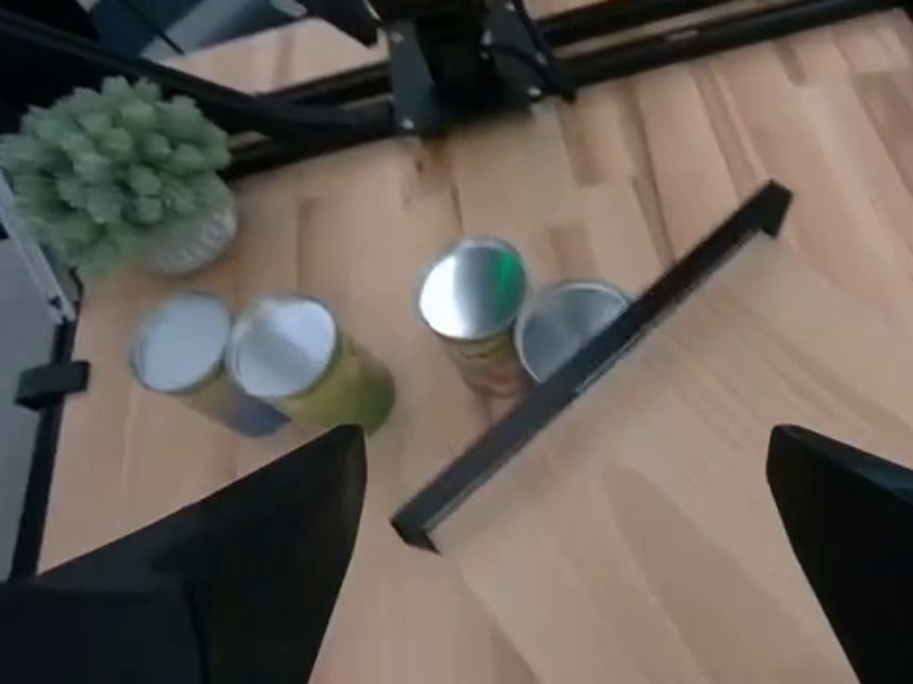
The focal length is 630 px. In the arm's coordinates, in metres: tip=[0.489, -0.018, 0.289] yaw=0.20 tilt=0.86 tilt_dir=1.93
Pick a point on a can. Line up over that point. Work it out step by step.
Can: pixel (180, 342)
Where the gripper would land: (618, 566)
Error right in the image ≈ -0.252 m
Error up in the image ≈ 0.139 m
Image right, in the arm's axes = (cos(yaw), sin(yaw)) = (cos(0.20), sin(0.20)) = (0.980, 0.199)
Image up, in the arm's axes = (-sin(yaw), cos(yaw)) = (-0.199, 0.980)
Move = error right × image right + error up × image up = -0.252 × (0.980, 0.199) + 0.139 × (-0.199, 0.980) = (-0.275, 0.086) m
Target = tip + move = (0.489, -0.018) + (-0.275, 0.086) = (0.214, 0.068) m
Length of the move = √((-0.275)² + 0.086²) = 0.288 m
Lined up to begin with (within 0.02 m)? 0.288 ≥ 0.02, so no
